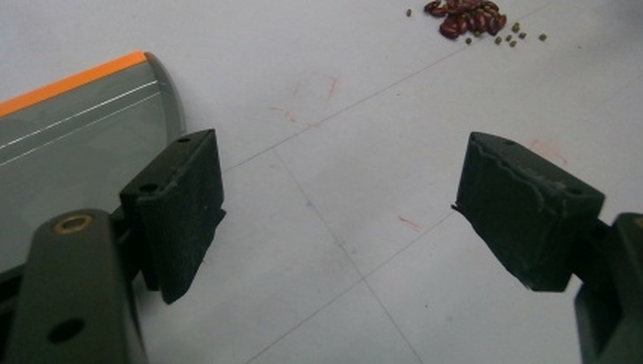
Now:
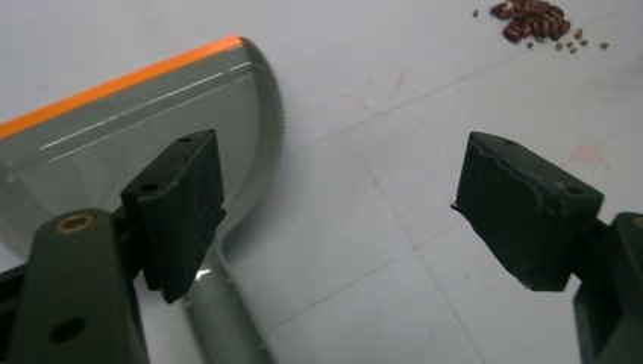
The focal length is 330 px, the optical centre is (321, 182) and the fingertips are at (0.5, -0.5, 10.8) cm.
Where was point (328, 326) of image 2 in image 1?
out of view
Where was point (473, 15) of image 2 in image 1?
[407, 15]
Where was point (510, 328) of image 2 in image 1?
out of view
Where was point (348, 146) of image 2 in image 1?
[275, 165]
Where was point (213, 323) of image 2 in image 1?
out of view
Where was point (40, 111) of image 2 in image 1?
out of view
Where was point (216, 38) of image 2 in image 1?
[118, 55]
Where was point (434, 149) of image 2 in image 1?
[376, 159]
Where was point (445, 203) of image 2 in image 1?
[394, 221]
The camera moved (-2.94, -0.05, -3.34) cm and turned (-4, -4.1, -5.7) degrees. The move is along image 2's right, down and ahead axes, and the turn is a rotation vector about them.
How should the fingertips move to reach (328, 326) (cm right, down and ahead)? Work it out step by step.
Same point in image 1: out of view, so can't triangulate
Estimated depth ≈ 18.6 cm
Right of the camera = (x - centre x) * depth / focal length = (328 - 321) * 18.6 / 330 = 0.4 cm
Down from the camera = (y - centre y) * depth / focal length = (326 - 182) * 18.6 / 330 = 8.1 cm
Offset = (right, down, depth) - fingertips = (0.4, 8.1, 18.6) - (0.5, -0.5, 10.8) = (-0.1, 8.6, 7.8) cm
Would the fingertips close on that exact spot? no
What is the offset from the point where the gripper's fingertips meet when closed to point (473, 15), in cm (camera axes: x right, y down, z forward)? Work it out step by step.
Same point in image 1: (407, 15)
Lens distortion: small
Without the rotation = (407, 15) rotated by (4, 4.1, 5.7) degrees = (455, -8)
Shift in y = -8 - 15 = -23 px
Pixels from centre = -8 - 182 = -190 px
Depth = (focal length * move down - pixels from centre * move ahead) / shift = (330 * (-0.05) - (-190) * (-3.34)) / (-23) = (-16.5 - 634.6) / (-23) = -651.1 / (-23) = 28.3 cm
Right of the camera ≈ 13.2 cm
Down from the camera ≈ -14.4 cm
Offset = (right, down, depth) - fingertips = (13.2, -14.4, 28.3) - (0.5, -0.5, 10.8) = (12.7, -13.9, 17.5) cm
Would the fingertips close on that exact spot? no
